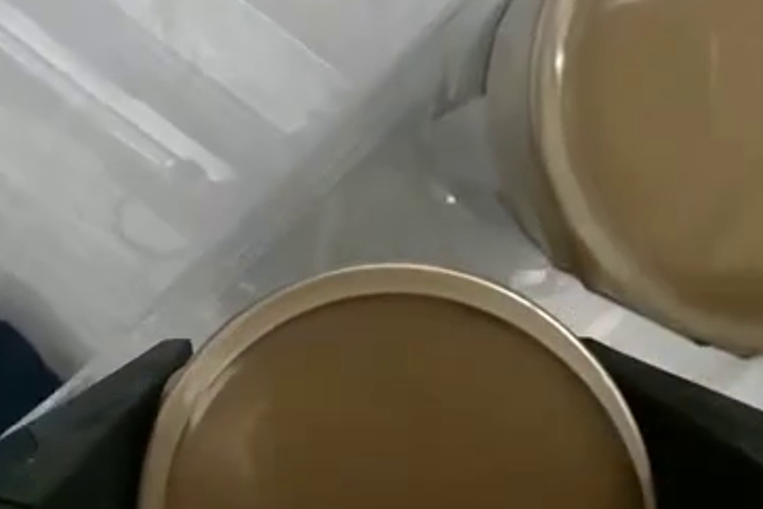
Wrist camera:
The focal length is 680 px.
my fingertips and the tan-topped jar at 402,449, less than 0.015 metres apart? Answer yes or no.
No
